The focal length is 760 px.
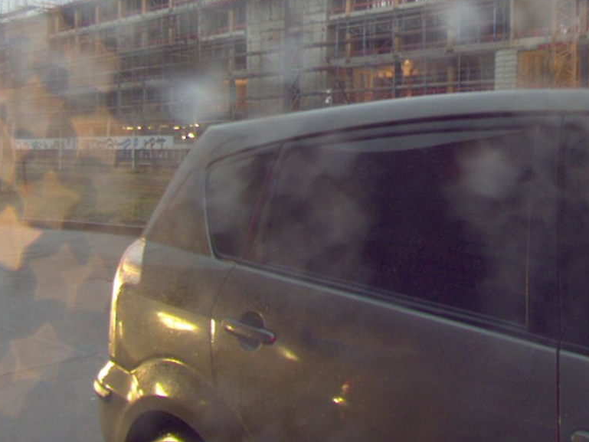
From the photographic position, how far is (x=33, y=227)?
13.9 metres

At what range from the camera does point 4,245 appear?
1147cm

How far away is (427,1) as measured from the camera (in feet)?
184

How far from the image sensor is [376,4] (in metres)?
60.2

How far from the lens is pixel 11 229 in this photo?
550 inches
